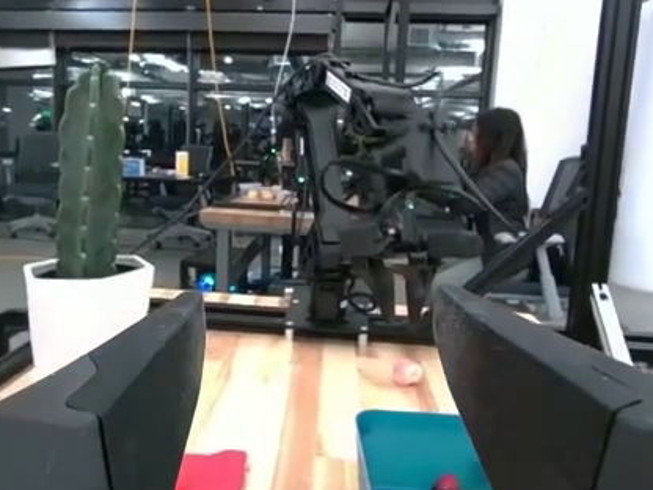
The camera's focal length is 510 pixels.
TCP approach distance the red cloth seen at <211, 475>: 9 inches.
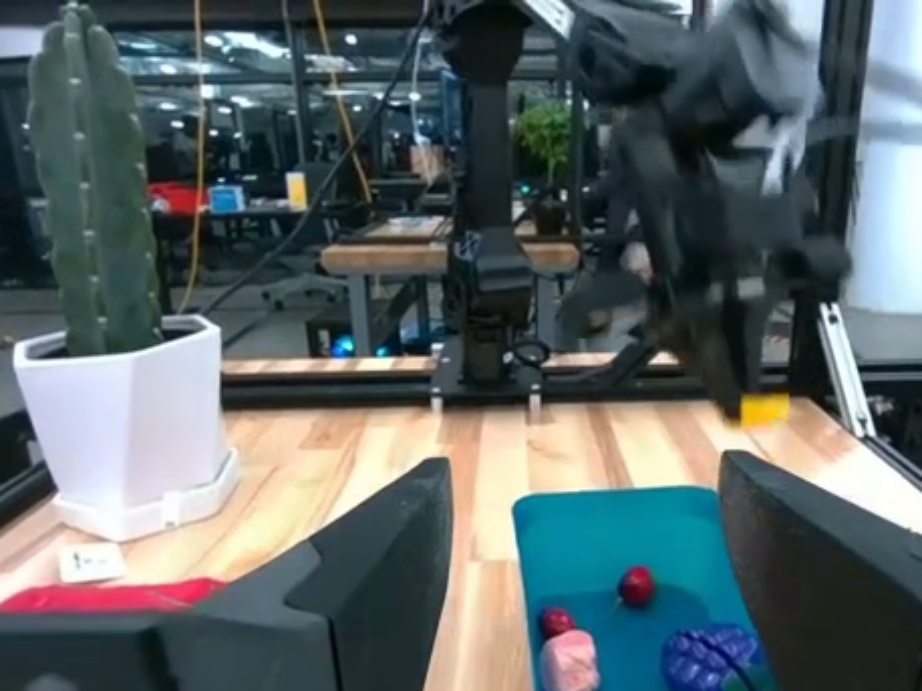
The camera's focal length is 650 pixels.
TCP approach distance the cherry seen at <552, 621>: 8 inches.
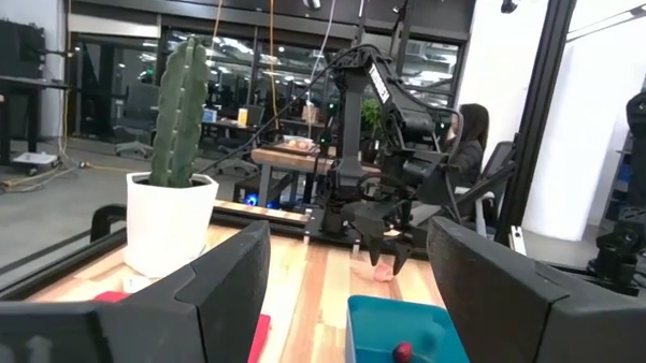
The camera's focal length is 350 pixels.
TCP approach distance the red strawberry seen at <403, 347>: 9 inches.
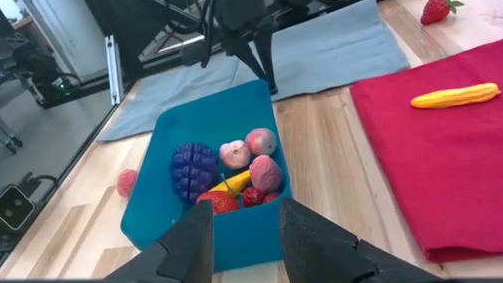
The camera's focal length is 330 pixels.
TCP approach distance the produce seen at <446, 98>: 8 inches.
